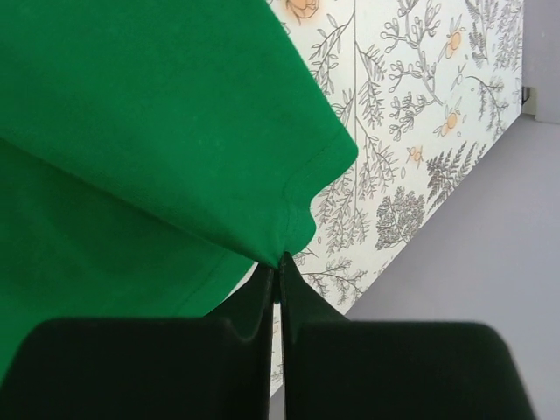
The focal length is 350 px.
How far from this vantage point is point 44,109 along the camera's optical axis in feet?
0.371

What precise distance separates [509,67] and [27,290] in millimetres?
361

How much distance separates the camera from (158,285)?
0.530 feet

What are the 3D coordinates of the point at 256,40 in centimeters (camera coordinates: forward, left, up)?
(14.3, 1.0, 7.3)

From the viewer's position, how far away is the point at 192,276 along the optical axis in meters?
0.169

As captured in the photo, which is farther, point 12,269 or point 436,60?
point 436,60

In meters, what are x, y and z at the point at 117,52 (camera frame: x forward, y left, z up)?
(0.118, 0.056, 0.056)

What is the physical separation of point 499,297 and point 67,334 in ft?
1.023

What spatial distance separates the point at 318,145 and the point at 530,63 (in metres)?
0.287

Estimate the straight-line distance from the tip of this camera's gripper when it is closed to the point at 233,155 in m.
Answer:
0.050

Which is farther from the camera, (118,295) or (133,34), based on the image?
(118,295)

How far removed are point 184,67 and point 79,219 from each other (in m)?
0.072

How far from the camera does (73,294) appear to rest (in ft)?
0.467

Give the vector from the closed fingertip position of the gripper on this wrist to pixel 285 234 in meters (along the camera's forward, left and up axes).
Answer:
(0.029, -0.004, 0.008)

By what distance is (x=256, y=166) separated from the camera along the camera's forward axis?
6.49 inches

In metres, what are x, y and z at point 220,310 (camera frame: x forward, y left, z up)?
(0.084, 0.014, -0.023)

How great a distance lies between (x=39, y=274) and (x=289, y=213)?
4.46 inches

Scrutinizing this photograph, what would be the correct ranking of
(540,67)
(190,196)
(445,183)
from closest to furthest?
(190,196)
(445,183)
(540,67)

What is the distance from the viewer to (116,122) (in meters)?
0.124

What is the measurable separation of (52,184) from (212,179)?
0.060 meters

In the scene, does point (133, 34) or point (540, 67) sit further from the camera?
point (540, 67)

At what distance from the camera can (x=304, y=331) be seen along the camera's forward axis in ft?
0.109

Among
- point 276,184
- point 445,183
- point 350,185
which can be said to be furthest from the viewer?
point 445,183

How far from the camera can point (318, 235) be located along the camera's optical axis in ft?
0.729

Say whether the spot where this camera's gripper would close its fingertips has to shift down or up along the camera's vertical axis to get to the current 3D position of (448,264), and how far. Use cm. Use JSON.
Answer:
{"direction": "down", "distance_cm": 2.6}

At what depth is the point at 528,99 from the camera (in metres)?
0.361

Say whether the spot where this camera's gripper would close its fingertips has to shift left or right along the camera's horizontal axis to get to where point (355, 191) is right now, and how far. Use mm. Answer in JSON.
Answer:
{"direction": "right", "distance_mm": 51}
